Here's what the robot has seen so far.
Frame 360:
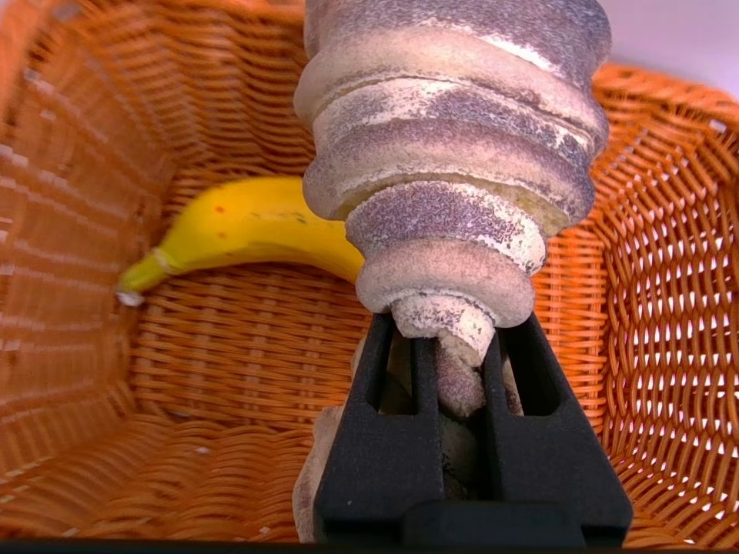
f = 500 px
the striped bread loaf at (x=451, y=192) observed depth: 8.2 cm.
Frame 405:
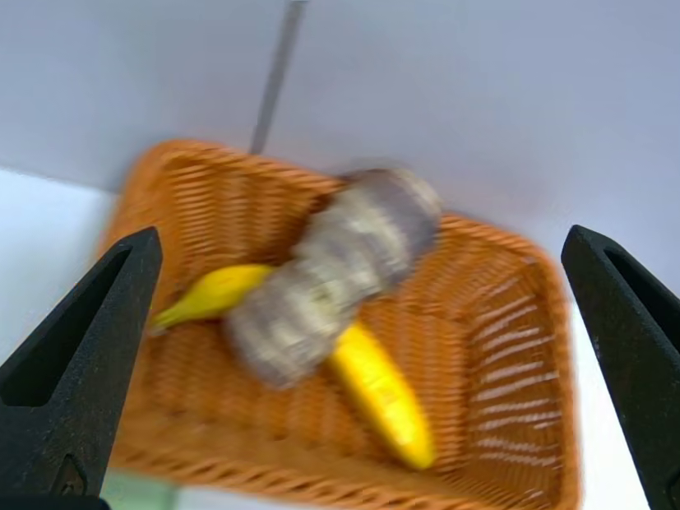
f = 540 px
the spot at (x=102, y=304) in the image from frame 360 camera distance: 20.4 cm.
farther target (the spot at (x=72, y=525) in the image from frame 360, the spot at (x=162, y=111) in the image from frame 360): The spot at (x=162, y=111) in the image from frame 360.
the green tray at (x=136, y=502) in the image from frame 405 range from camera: 30.4 cm.
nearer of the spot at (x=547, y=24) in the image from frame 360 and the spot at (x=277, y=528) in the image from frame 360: The spot at (x=547, y=24) in the image from frame 360.
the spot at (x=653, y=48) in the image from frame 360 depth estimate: 20.0 cm.
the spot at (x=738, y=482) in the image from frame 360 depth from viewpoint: 17.7 cm.
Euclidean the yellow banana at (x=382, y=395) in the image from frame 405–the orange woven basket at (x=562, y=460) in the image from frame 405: 10.9 cm.
